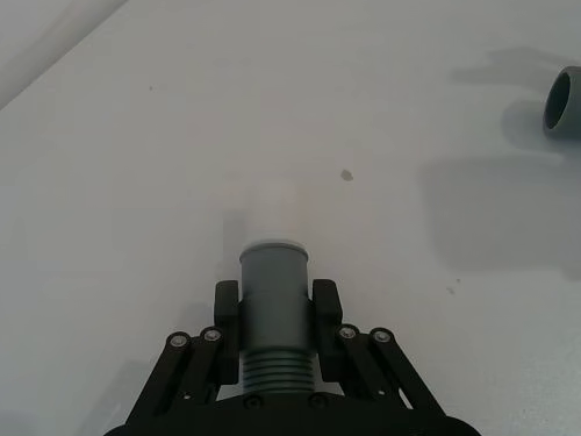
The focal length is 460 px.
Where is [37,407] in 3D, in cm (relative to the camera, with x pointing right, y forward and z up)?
(-8.3, 14.1, -6.2)

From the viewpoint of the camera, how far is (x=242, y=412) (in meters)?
0.101

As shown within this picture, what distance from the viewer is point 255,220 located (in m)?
0.176

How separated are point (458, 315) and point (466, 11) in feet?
0.611

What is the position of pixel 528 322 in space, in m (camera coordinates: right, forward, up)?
(0.089, 0.176, -0.040)

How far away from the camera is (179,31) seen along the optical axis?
241mm

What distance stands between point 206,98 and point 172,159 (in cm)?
3.9

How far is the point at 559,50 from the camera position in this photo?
260mm

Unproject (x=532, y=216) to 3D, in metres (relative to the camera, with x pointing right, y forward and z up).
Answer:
(0.103, 0.202, 0.000)

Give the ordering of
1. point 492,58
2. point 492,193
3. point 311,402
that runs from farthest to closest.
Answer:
1. point 492,58
2. point 492,193
3. point 311,402

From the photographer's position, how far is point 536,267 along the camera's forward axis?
189mm

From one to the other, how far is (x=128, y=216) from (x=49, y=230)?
3.1 centimetres

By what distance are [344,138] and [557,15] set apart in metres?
0.163

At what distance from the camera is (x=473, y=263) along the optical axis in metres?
0.187

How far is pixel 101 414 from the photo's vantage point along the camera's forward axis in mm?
142

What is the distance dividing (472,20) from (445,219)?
0.450ft

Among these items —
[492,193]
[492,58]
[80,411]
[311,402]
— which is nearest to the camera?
[311,402]

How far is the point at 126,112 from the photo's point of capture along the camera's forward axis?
209mm

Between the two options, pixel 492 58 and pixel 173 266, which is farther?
pixel 492 58

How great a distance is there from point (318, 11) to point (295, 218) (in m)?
0.141

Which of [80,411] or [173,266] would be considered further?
[173,266]

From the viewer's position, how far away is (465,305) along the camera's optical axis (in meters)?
0.177

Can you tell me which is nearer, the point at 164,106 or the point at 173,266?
the point at 173,266
